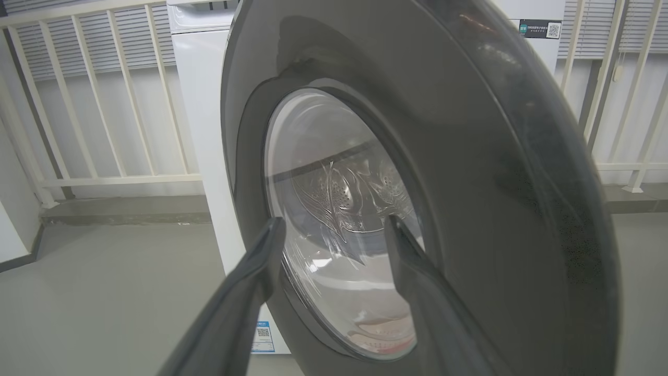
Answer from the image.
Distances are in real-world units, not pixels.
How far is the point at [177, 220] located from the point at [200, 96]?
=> about 1008 mm
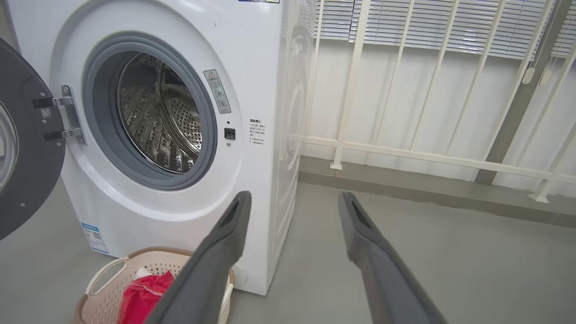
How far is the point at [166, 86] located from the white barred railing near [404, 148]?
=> about 1183 mm
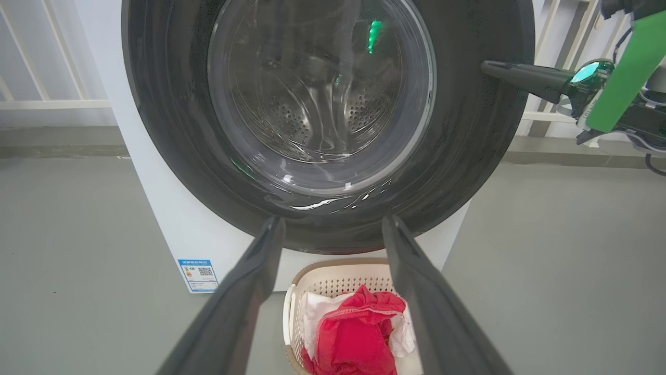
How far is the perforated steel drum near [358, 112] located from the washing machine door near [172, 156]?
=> about 283 mm
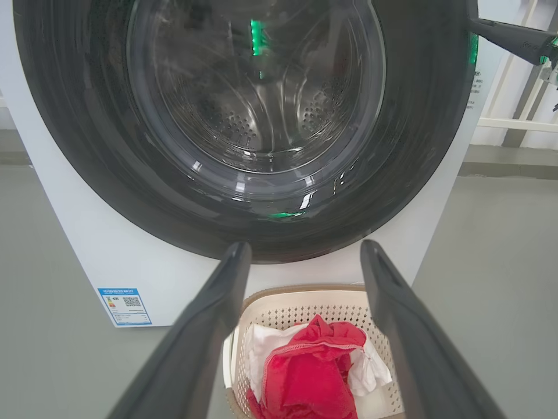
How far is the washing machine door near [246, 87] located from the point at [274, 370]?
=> about 393 mm
